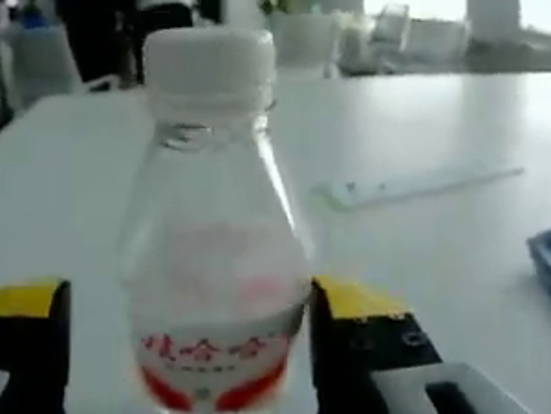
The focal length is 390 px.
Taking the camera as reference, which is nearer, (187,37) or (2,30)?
(187,37)

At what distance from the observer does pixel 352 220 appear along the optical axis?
13.71 inches

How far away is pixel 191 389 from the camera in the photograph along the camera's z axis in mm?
103

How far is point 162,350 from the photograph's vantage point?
95 mm

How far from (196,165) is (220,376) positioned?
0.194 feet

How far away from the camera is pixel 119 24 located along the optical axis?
6.941 ft

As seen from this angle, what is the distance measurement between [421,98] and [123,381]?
0.783m

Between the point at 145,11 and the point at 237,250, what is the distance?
2.380 meters

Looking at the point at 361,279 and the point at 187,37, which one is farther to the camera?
the point at 361,279

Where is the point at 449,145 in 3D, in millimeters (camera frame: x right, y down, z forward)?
(255, -74, 520)

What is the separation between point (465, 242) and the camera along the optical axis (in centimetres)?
31.2

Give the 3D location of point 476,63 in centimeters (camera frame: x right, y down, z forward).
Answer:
(140.8, -84.8, 224.7)

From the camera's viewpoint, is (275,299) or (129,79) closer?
(275,299)

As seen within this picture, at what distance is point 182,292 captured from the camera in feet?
0.294

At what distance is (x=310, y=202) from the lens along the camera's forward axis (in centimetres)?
38.0

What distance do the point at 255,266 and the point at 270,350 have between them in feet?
0.093

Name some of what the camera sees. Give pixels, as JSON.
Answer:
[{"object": "water bottle", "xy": [207, 239]}, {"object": "pale counter", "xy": [537, 147]}]

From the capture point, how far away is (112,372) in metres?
0.189
